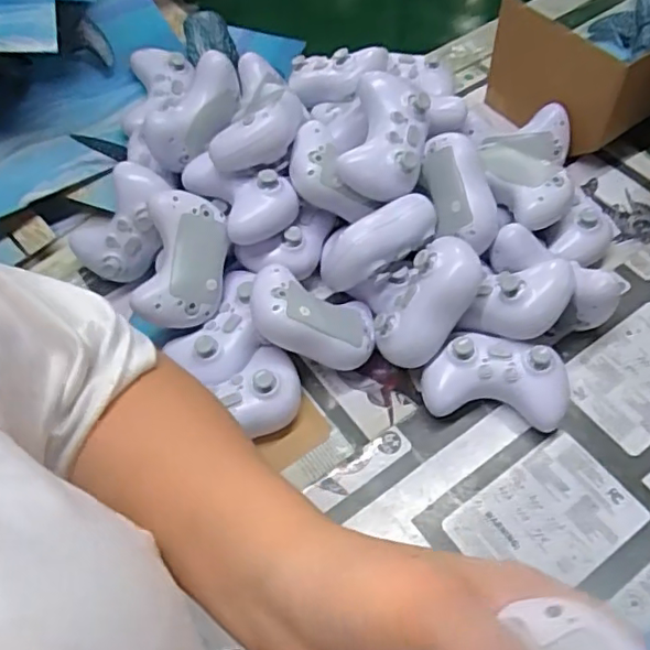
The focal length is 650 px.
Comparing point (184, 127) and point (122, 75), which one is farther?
point (122, 75)

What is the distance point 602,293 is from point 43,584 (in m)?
0.464

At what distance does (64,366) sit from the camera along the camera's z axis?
280 mm

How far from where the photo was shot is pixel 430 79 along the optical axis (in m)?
0.737

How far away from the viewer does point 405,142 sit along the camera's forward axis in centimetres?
54.8

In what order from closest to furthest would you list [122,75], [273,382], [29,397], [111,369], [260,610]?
[260,610] → [29,397] → [111,369] → [273,382] → [122,75]

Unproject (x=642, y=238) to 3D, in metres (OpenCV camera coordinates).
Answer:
(0.309, -0.084, 0.627)

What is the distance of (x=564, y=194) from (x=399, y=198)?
147mm

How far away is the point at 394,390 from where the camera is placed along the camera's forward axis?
54.8cm

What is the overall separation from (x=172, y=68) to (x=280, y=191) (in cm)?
24.7

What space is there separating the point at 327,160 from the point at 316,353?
0.169 m

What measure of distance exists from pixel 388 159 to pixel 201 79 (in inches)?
7.78

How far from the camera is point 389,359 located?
53.5 centimetres

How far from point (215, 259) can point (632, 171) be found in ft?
1.508

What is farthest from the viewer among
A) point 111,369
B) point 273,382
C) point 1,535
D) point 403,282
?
point 403,282

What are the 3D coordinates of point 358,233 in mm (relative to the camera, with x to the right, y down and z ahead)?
(28, -76, 532)

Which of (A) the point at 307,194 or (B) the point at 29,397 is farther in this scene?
(A) the point at 307,194

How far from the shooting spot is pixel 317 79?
0.716m

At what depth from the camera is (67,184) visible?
64.9cm

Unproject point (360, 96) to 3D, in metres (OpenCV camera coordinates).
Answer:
(0.033, -0.213, 0.600)

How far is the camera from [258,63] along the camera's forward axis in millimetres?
698

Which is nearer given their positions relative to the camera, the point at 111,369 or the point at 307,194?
the point at 111,369

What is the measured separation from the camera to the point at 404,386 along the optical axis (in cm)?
55.0
